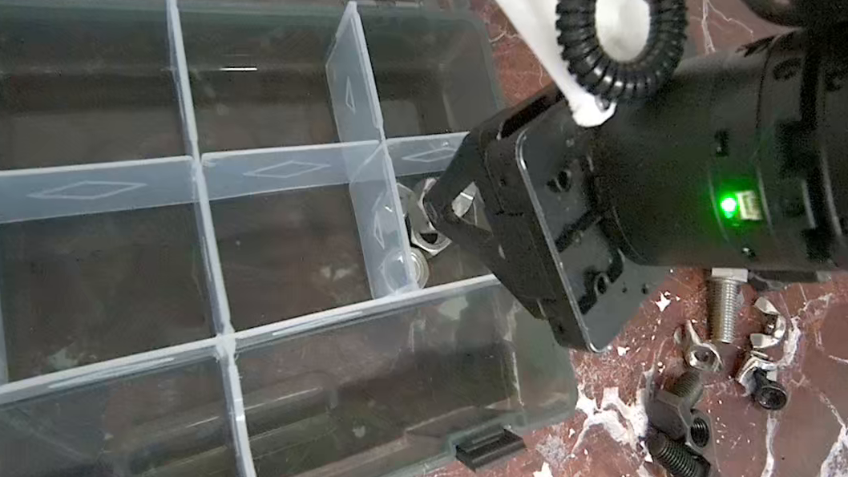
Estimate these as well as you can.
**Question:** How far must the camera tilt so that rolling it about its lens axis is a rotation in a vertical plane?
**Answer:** 64 deg

